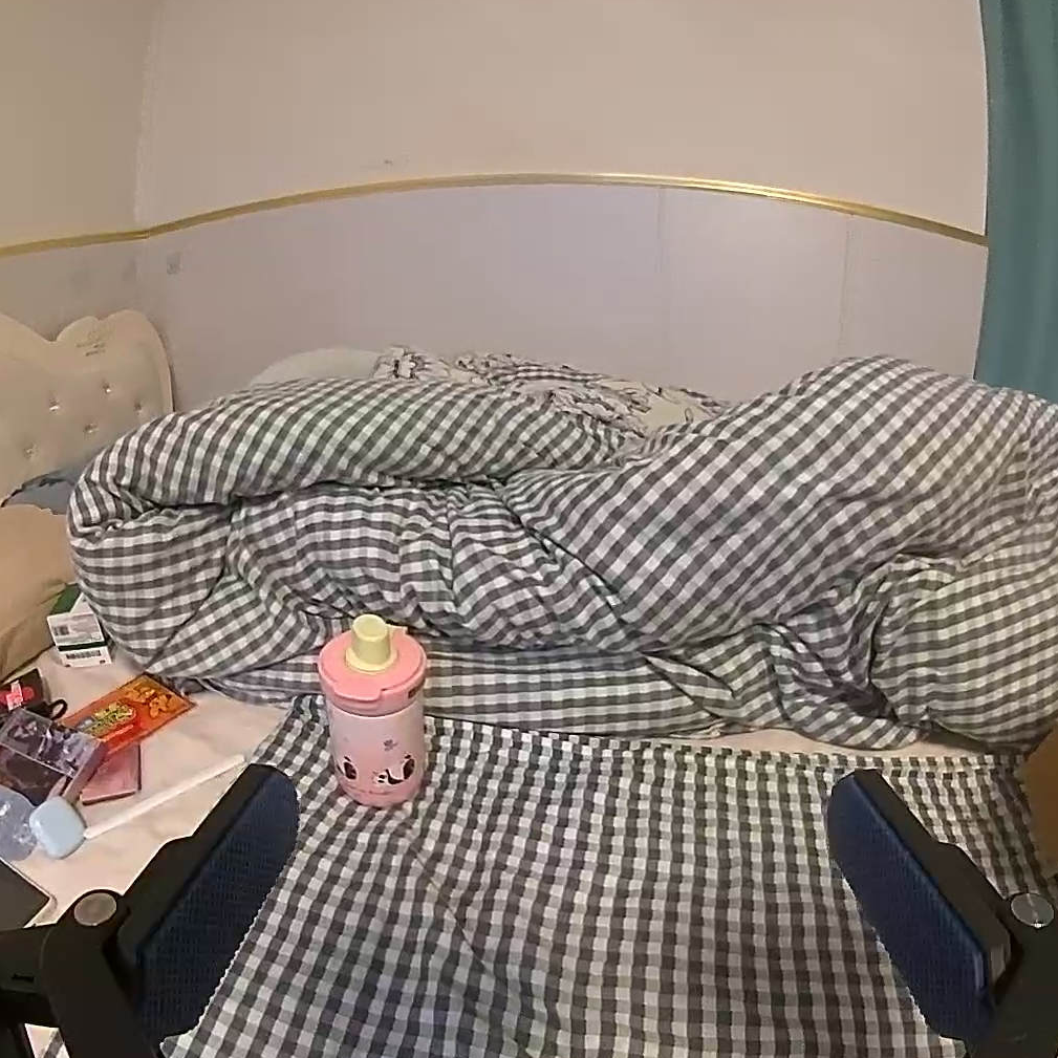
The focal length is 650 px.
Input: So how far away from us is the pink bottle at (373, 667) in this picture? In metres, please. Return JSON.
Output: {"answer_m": 0.47}
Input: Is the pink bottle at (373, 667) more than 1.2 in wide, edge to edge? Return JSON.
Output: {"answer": true}
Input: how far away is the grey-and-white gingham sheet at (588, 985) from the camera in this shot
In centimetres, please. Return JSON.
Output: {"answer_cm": 36}
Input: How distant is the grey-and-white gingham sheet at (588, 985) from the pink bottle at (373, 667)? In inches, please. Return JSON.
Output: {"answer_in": 11}
